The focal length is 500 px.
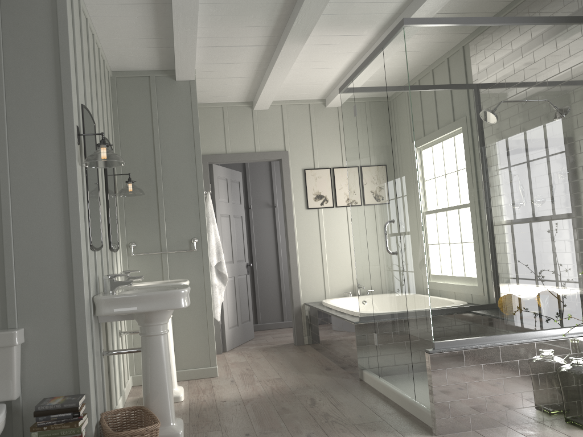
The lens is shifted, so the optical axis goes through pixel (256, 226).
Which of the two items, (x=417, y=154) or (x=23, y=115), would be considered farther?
(x=417, y=154)

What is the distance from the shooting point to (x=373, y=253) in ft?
11.9

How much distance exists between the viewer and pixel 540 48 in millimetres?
3032

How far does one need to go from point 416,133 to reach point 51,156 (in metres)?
2.03

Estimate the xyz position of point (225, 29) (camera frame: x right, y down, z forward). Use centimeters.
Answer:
(-23, -150, 382)

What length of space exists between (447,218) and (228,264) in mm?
3269

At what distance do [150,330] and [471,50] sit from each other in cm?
254

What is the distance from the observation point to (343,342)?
434 cm

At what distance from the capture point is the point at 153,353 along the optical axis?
3031 mm

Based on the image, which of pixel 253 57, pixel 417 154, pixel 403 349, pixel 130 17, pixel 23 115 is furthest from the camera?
pixel 253 57

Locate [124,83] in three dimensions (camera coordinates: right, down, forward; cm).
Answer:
(-118, -128, 451)

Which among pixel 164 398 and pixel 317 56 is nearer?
pixel 164 398

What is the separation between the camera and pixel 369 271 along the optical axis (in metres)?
3.73

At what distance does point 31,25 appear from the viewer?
2.71 meters

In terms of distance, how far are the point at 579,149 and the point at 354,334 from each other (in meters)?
2.02

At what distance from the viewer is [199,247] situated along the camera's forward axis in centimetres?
452

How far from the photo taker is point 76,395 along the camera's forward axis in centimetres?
257

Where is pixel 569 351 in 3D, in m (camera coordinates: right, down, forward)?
(1.80, 0.72, 2.89)

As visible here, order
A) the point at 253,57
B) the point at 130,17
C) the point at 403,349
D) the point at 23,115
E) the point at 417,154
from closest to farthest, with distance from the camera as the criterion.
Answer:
the point at 23,115, the point at 417,154, the point at 403,349, the point at 130,17, the point at 253,57

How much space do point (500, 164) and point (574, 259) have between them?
0.72 m

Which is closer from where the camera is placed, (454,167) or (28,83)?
(28,83)

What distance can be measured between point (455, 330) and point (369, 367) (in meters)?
1.18

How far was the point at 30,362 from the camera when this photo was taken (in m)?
2.61
